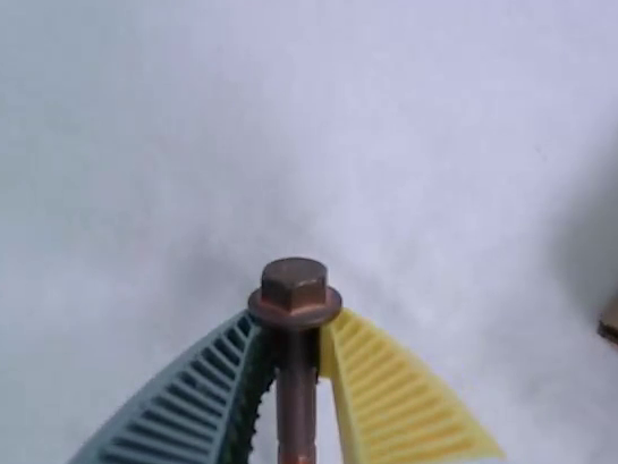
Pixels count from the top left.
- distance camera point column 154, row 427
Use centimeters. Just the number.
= 8.6
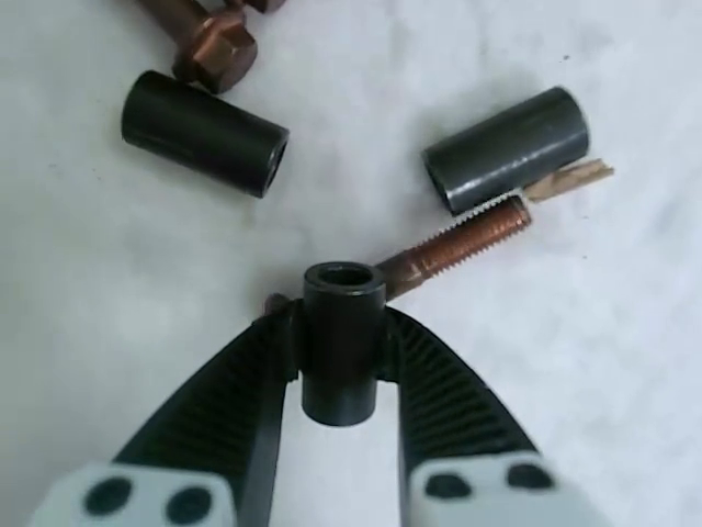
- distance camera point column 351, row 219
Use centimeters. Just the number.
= 13.5
